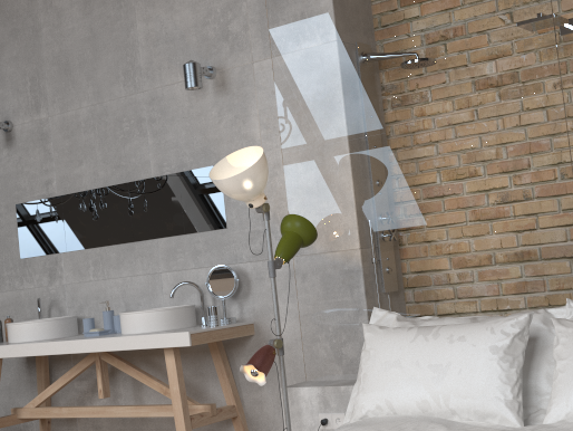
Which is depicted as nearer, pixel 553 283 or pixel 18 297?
pixel 553 283

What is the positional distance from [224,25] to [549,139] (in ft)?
7.95

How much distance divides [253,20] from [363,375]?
8.41 ft

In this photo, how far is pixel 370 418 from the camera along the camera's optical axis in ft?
12.2

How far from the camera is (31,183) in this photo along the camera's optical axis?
6777 millimetres

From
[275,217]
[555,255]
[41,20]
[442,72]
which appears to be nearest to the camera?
[555,255]

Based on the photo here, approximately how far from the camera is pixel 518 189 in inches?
161

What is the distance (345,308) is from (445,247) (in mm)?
593

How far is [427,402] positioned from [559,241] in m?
0.90

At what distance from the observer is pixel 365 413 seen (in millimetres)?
3778

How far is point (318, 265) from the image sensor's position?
4.66 meters

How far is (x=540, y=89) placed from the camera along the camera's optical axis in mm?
4017

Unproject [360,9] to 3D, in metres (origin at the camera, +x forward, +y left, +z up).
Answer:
(4.51, -0.34, 0.94)

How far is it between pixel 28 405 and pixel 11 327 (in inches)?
22.4

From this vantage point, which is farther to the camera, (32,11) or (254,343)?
(32,11)

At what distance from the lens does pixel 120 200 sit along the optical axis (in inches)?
247

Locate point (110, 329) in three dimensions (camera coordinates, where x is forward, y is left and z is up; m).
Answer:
(6.00, 1.06, -0.69)

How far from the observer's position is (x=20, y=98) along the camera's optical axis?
6831 mm

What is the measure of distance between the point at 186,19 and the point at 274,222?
1377 mm

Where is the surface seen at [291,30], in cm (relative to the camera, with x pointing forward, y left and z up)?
(473, -2, 88)

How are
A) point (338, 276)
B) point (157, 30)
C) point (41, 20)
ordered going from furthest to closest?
point (41, 20) > point (157, 30) > point (338, 276)

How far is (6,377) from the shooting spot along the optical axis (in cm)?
695

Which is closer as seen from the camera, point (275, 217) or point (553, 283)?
point (553, 283)
